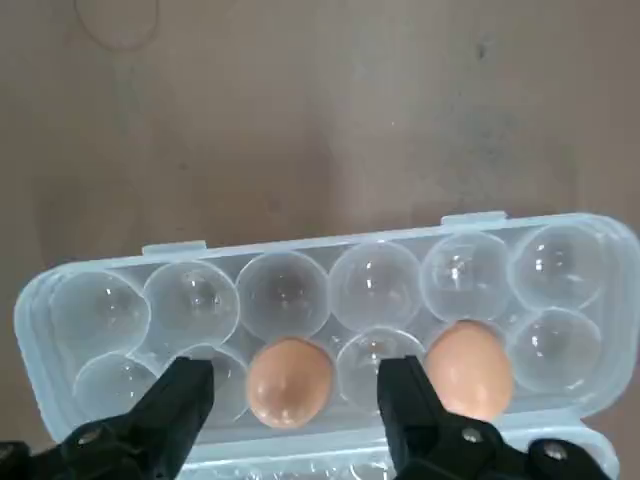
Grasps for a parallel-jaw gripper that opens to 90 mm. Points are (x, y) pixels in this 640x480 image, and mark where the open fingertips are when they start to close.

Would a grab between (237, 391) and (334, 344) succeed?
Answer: Yes

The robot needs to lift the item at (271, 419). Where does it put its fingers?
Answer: [[227, 366], [351, 382]]

